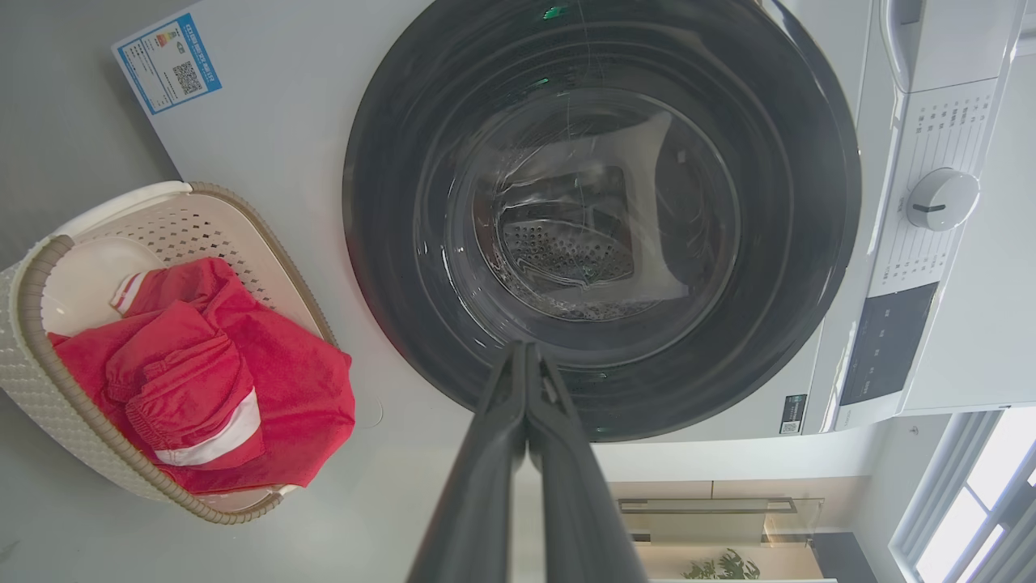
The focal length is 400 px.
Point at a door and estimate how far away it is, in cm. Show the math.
Position in the image: (389, 244)
Edges: (344, 221), (857, 221)
Span in the image = 857 - 344 = 513 px
Actual span ≈ 40.9 cm
Distance = focal length * actual span / span in the image = 400 * 40.9 / 513 = 31.9 cm
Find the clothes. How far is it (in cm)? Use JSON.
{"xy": [244, 389], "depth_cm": 37.6}
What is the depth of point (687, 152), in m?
0.334
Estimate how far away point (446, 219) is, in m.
0.392
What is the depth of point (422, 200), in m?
0.355
